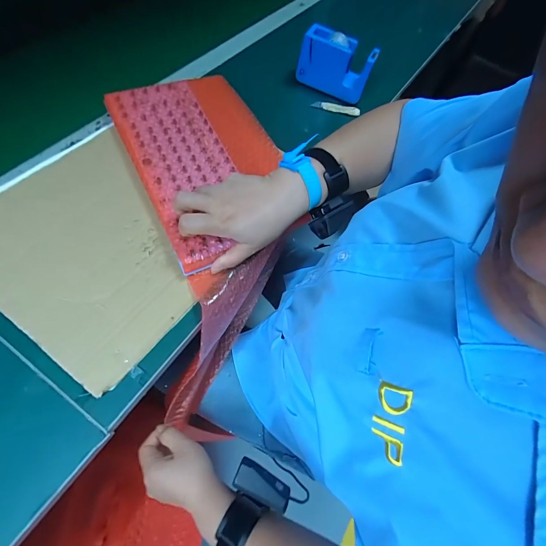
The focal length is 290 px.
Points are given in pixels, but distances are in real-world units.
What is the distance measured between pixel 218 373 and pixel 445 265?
427 mm

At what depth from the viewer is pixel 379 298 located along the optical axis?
23.0 cm

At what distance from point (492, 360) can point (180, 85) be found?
21.11 inches

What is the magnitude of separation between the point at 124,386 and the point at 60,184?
10.96 inches

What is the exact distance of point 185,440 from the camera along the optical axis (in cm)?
40.0

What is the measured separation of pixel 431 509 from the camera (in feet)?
0.52

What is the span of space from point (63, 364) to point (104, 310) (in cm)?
6.6

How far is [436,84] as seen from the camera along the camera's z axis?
4.479ft

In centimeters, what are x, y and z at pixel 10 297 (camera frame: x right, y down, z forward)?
(-29.0, 2.8, 32.6)

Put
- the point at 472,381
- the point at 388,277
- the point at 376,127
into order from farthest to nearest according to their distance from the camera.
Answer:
1. the point at 376,127
2. the point at 388,277
3. the point at 472,381

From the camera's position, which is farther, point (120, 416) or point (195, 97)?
point (195, 97)

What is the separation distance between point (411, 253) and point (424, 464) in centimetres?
14.5

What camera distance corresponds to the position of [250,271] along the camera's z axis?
0.38 metres

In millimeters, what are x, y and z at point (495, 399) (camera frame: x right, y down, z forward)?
(112, 64, 149)

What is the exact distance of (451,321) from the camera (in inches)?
7.24

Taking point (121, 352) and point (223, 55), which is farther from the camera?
point (223, 55)

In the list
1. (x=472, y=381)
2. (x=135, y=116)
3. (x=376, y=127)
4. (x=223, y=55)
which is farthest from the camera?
(x=223, y=55)

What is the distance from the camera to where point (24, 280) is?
1.096ft

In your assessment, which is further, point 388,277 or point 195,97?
point 195,97

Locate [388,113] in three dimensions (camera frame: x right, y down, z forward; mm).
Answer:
(156, -216, 398)

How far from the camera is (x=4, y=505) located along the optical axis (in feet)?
0.87

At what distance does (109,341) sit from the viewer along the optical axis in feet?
1.06

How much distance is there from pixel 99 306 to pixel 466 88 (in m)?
1.82
